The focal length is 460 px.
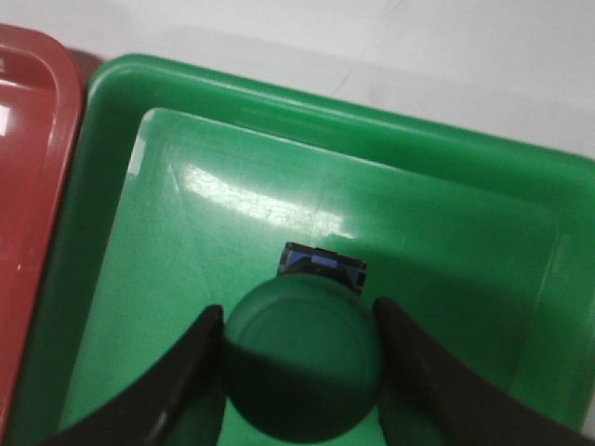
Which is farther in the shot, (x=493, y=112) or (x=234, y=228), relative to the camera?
(x=234, y=228)

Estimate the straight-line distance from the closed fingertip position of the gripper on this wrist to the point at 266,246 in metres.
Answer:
0.115

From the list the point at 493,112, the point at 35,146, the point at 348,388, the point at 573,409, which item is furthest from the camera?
the point at 35,146

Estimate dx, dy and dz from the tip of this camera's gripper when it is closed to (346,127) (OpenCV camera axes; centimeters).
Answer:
(2.0, -6.9, 8.5)

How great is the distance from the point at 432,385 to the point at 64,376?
22.5 centimetres

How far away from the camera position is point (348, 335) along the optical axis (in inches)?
3.97

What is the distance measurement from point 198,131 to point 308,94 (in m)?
0.066

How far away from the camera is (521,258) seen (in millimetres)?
208

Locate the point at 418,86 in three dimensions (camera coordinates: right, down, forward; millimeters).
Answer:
(58, -59, 216)

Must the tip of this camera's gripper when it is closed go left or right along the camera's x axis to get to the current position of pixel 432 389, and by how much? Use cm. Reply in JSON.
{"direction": "right", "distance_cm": 1.9}

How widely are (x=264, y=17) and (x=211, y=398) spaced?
0.194 metres

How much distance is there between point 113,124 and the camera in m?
0.229

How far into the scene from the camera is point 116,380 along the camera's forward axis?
0.240 metres

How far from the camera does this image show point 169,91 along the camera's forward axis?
22.2 cm

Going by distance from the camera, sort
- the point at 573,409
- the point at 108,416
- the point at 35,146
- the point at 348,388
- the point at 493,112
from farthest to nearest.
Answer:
the point at 35,146
the point at 493,112
the point at 573,409
the point at 348,388
the point at 108,416

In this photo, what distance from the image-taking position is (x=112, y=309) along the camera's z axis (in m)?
0.242

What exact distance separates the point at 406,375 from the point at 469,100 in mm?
161

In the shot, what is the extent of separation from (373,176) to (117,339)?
0.156 metres

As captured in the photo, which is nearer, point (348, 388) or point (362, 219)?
point (348, 388)

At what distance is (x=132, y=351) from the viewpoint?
239 millimetres

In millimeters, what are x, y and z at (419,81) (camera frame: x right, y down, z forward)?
(59, -62, 216)

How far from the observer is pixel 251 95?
20.5 cm

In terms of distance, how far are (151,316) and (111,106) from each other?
0.107 m

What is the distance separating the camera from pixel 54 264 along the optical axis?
222 millimetres

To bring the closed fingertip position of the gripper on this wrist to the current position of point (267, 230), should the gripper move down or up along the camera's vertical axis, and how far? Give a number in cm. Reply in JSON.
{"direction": "up", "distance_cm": 2.3}

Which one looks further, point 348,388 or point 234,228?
point 234,228

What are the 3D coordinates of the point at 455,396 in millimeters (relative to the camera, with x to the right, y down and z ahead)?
(25, 29, 72)
